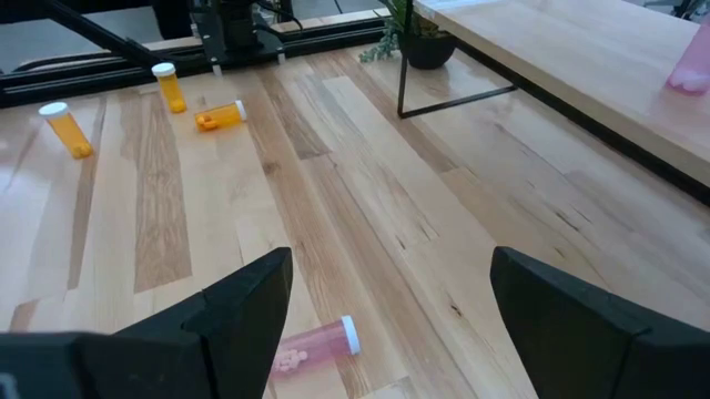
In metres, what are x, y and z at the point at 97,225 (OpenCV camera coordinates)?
(-0.259, 0.024, 0.350)

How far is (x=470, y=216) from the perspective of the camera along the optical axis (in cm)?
35.5

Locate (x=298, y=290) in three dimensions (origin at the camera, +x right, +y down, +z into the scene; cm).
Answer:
(-5.0, 7.4, 29.5)

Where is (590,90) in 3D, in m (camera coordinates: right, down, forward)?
(0.153, -0.074, 0.235)

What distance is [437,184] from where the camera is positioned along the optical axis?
0.389 metres

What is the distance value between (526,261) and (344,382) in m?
0.193

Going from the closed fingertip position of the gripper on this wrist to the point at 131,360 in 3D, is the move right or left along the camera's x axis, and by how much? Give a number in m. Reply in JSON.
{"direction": "left", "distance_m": 0.038}

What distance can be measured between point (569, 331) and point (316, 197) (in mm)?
318

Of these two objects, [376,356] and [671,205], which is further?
[671,205]

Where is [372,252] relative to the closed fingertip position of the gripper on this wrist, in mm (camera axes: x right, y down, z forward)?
(1, 27, 215)

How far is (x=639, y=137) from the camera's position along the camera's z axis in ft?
0.682

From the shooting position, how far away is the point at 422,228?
34.3 centimetres

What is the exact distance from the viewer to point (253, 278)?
81 mm

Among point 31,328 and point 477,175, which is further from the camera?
point 477,175

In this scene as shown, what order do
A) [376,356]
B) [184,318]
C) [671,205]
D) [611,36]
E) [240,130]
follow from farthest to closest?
[240,130], [671,205], [611,36], [376,356], [184,318]

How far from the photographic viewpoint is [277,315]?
9.1cm

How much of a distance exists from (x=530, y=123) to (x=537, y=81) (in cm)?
23.4

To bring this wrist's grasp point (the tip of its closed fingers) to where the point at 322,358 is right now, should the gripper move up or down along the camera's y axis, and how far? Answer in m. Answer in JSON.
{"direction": "down", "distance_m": 0.094}

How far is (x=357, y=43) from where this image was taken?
67.2cm

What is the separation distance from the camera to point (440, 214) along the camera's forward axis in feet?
1.170

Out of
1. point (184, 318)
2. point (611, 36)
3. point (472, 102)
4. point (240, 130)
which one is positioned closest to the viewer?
point (184, 318)

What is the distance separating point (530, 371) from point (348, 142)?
0.383 m

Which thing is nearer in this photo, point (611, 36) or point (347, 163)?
point (611, 36)

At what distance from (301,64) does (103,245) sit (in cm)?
41.7

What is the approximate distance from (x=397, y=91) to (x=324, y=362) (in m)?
0.411

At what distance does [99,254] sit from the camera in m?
0.324

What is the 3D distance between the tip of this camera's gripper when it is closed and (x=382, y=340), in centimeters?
17.7
